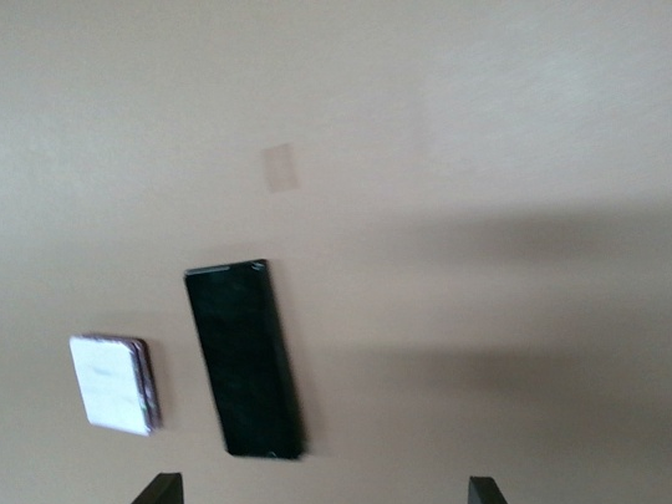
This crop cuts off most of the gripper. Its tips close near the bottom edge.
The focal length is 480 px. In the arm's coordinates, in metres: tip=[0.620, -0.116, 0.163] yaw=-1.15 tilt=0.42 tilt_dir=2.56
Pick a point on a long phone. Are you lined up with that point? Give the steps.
Long phone: at (247, 361)
Spot straight below the gripper: (433, 323)
Gap right in the picture ~ -0.138 m
Gap up in the picture ~ -0.041 m
Picture right, in the arm's axes = (cos(yaw), sin(yaw)) = (cos(-1.15), sin(-1.15)) = (0.408, -0.913)
Picture up, in the arm's axes = (-sin(yaw), cos(yaw)) = (0.913, 0.408)
Move = gap right * picture right + gap up * picture up = -0.138 * (0.408, -0.913) + (-0.041) * (0.913, 0.408) = (-0.094, 0.109) m
New position = tip + move = (0.620, -0.116) + (-0.094, 0.109) = (0.526, -0.007) m
Distance to move = sqrt((-0.094)**2 + 0.109**2) = 0.144 m
Lined up (within 0.02 m)? 0.144 >= 0.02, so no
